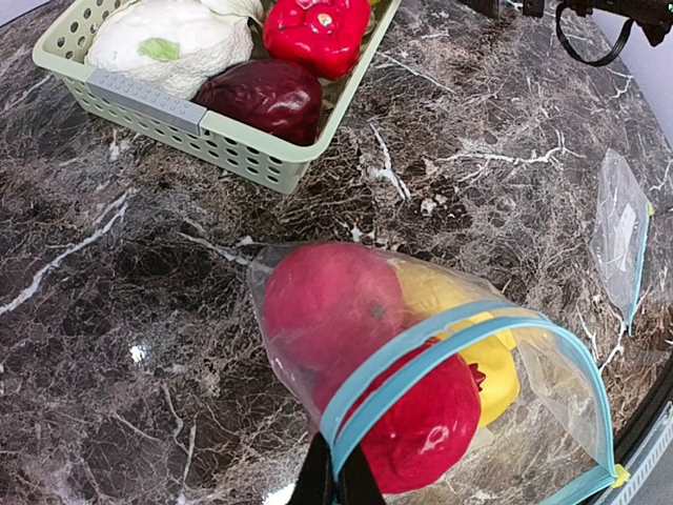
| pixel [513, 286] range from camera | 285 mm |
| pixel [511, 243] range from camera | 293 mm |
| pixel [584, 188] range from camera | 336 mm |
| pixel [195, 471] range from camera | 204 mm |
| pixel [497, 153] range from camera | 311 mm |
